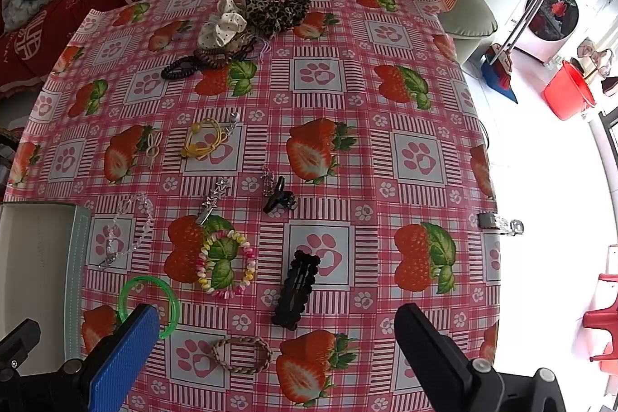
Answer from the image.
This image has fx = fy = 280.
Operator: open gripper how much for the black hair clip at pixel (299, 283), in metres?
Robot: 0.03m
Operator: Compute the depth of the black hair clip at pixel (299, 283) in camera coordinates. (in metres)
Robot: 0.28m
